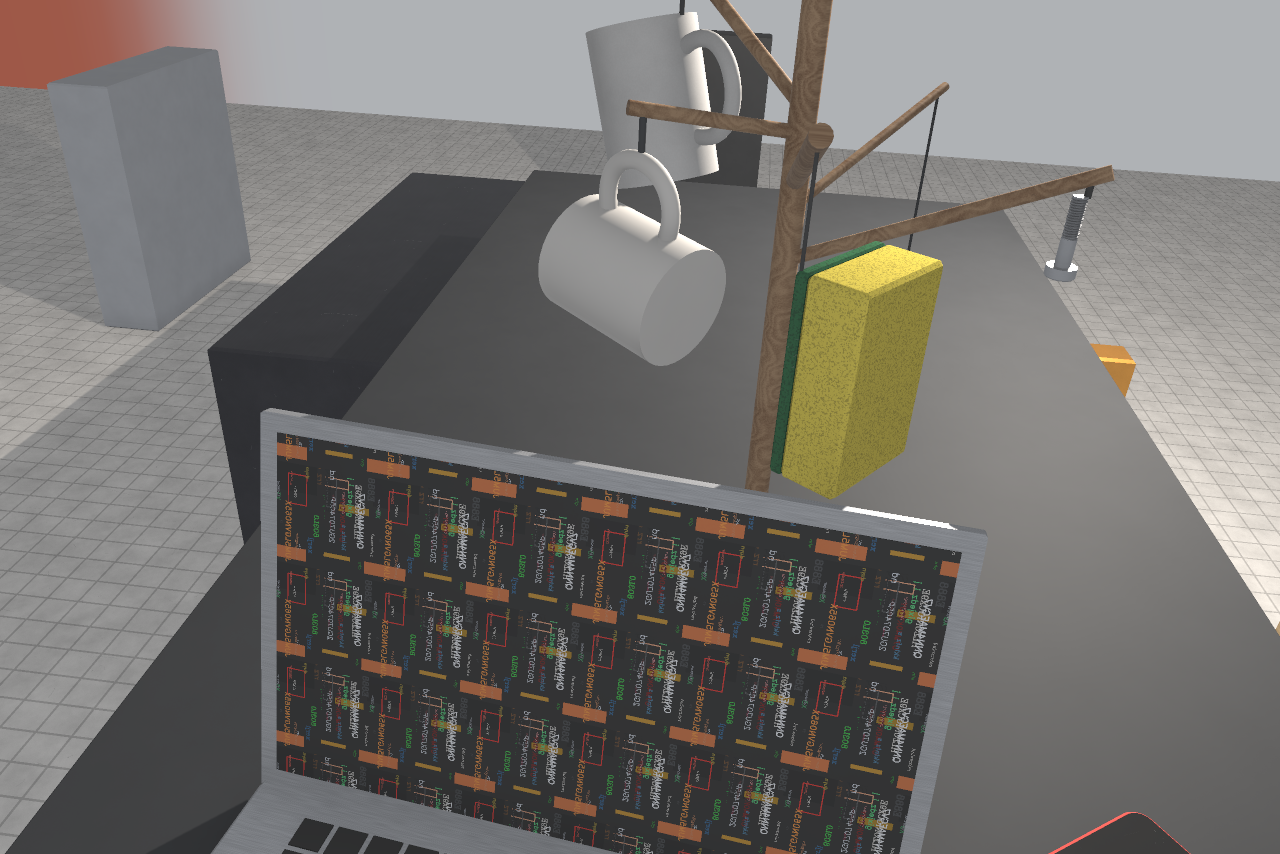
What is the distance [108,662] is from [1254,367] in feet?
8.870

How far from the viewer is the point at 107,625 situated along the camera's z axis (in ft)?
5.178

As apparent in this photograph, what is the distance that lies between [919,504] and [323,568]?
49.6 cm

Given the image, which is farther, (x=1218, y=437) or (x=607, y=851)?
(x=1218, y=437)

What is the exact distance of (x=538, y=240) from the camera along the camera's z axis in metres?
1.303

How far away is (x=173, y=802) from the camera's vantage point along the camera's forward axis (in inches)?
20.74

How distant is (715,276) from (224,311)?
94.08 inches

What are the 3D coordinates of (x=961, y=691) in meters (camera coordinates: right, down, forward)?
(0.201, 0.165, 0.624)

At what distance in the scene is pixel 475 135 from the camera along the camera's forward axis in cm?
432.4

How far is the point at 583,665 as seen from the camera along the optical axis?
1.530 feet

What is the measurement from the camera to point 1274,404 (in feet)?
7.986

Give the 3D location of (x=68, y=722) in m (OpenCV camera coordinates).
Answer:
(-0.804, 0.416, 1.405)

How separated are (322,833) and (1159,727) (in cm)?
48.6

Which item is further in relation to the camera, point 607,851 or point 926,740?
point 607,851

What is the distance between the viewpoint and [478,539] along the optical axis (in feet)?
1.515

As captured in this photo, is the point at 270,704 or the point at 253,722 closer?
the point at 270,704

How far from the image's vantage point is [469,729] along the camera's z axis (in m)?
0.489
